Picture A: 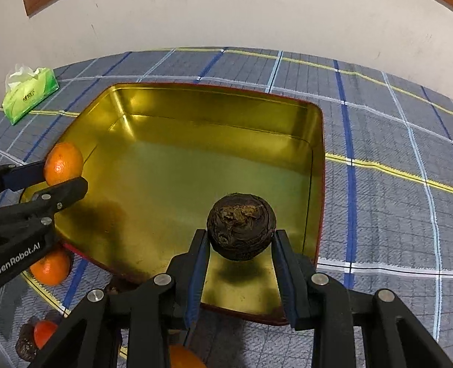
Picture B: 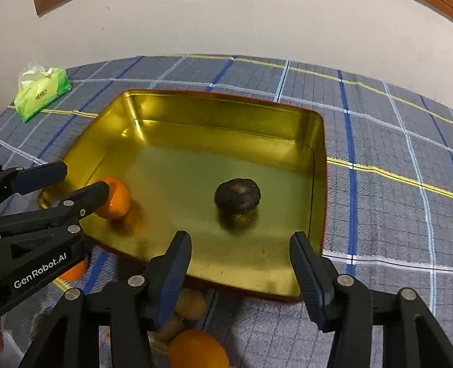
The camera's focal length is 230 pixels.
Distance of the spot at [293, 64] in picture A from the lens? Approx. 0.330m.
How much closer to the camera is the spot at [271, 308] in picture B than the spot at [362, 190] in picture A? 0.037m.
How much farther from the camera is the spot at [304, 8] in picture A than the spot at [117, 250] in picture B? 0.236m.
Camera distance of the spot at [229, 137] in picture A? Approx. 0.229m.
